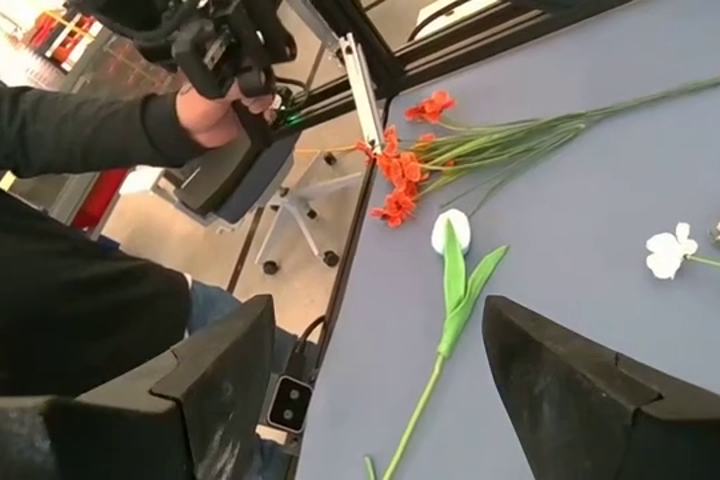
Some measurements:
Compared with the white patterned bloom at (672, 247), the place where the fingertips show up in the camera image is lower.
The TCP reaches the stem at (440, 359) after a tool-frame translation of 6.9 centimetres right, 15.2 centimetres down and 19.4 centimetres forward.
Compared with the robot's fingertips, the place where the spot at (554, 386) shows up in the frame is lower.
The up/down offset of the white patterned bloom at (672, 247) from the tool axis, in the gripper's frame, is 4.0 centimetres down.
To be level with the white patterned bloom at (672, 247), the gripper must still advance 15.3 centimetres.
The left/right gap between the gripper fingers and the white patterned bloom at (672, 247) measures 19.6 centimetres right.
